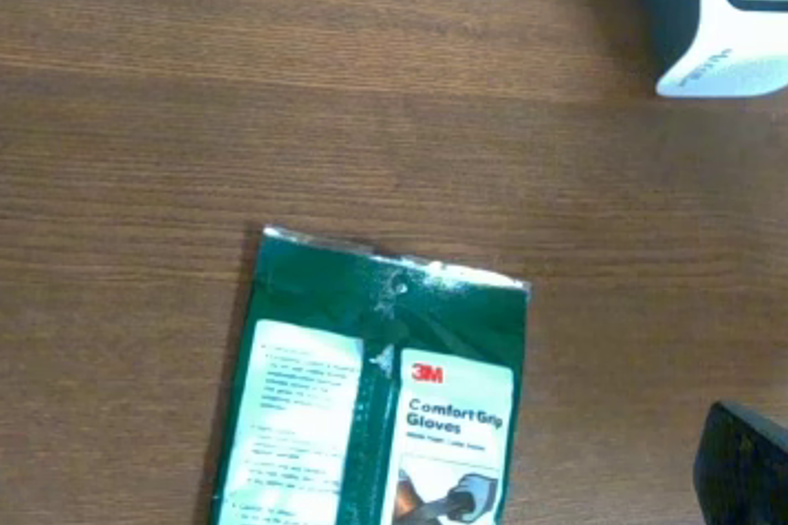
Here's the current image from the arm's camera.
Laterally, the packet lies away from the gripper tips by 14 mm right.
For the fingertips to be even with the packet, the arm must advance 196 mm.
